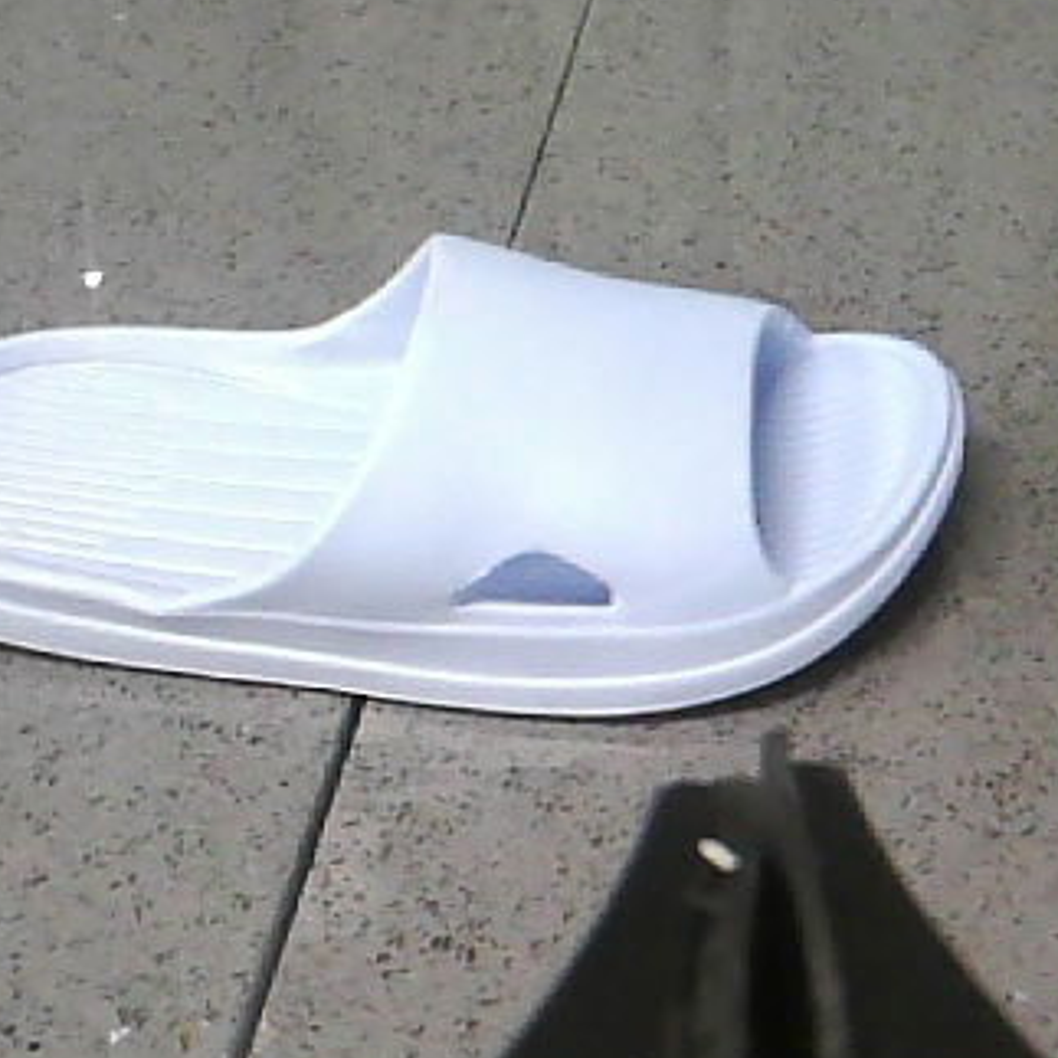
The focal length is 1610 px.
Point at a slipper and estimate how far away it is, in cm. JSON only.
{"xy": [532, 483], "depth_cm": 32.2}
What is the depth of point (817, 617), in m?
0.33
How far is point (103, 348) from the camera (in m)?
0.38
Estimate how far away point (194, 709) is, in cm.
33.7
